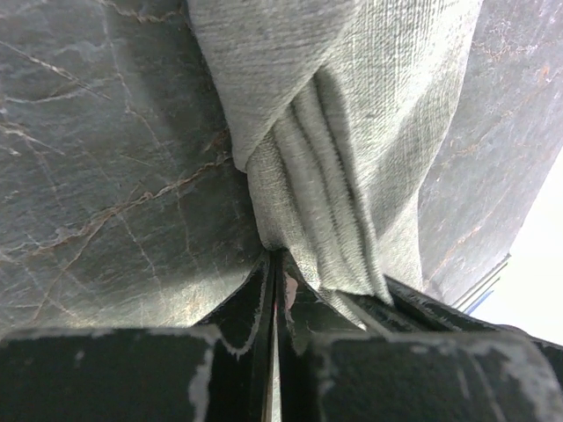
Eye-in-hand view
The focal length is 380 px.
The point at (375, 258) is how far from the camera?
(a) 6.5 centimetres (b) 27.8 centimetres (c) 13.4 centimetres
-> (c)
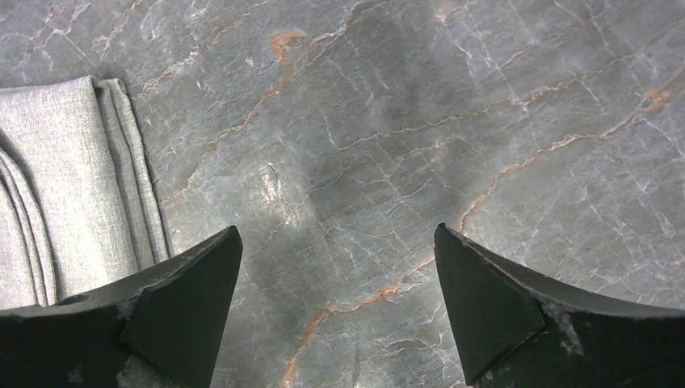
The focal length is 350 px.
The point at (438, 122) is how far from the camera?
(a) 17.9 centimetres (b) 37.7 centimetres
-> (a)
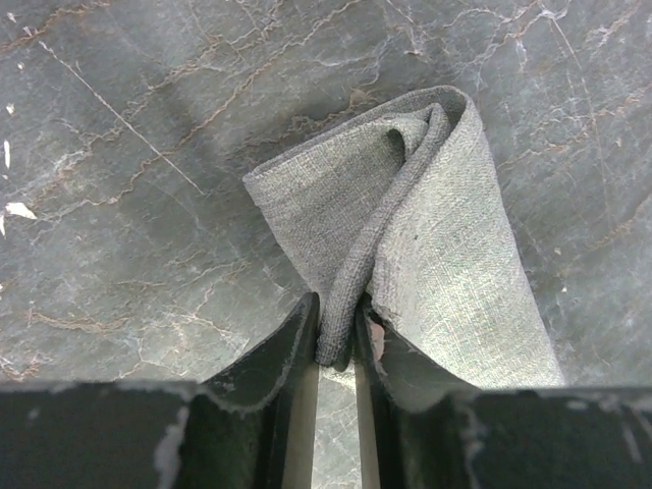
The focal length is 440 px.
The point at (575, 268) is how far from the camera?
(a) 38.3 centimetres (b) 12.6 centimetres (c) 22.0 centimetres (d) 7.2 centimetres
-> (c)
